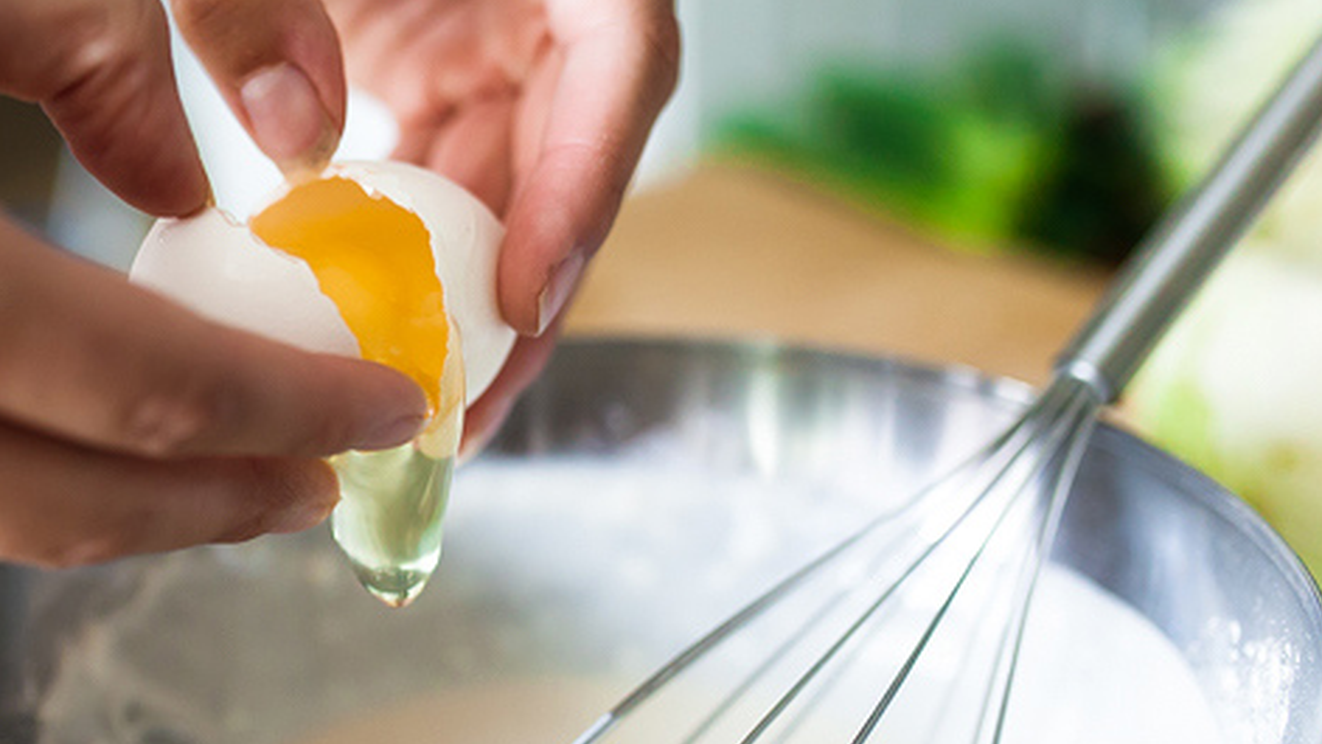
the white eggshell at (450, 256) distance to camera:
0.423 metres
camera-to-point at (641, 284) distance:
0.731 metres
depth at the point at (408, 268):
0.409 metres
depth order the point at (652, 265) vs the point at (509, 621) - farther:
The point at (652, 265)
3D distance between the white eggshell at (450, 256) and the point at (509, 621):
0.126 metres
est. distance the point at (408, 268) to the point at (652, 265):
0.346 metres
